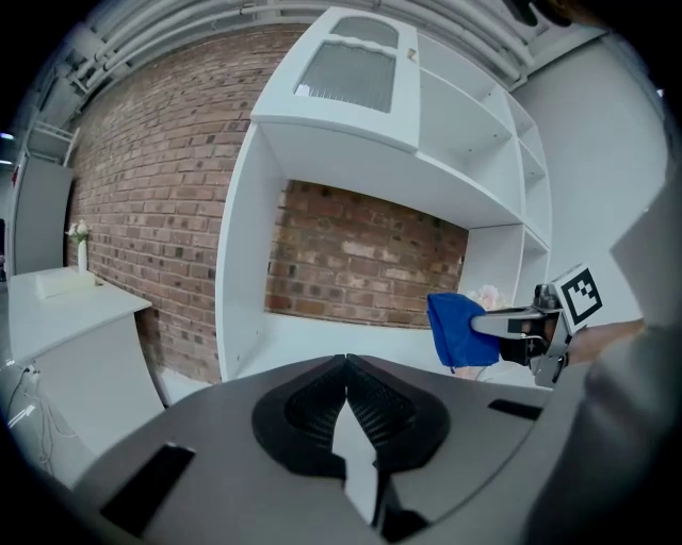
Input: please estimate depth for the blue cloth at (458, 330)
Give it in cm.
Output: 21 centimetres.
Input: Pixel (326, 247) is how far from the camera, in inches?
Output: 22 inches.
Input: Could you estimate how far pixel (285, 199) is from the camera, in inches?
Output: 20 inches.
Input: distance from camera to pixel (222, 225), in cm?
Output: 22 centimetres.
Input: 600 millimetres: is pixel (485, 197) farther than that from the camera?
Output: No.
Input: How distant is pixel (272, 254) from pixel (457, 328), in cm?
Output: 55 centimetres.
